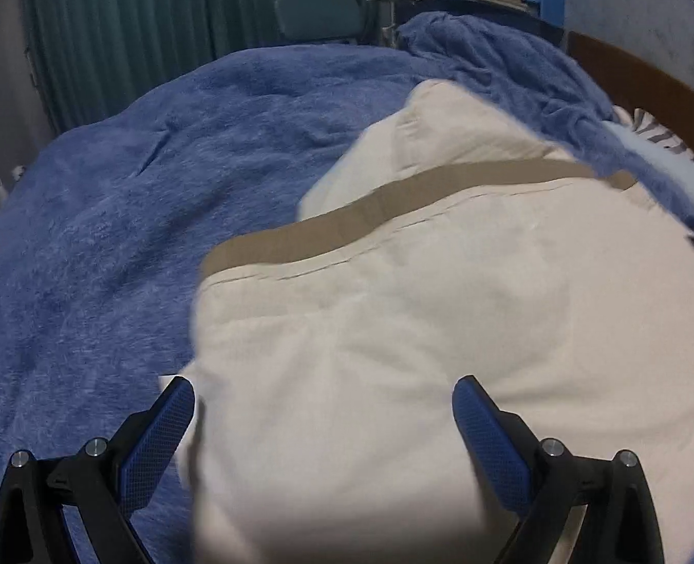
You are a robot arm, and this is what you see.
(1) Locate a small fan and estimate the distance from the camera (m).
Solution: I can't see the small fan here.
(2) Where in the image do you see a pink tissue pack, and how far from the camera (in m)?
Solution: I can't answer that: there isn't a pink tissue pack in the photo.
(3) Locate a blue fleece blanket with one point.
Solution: (86, 246)
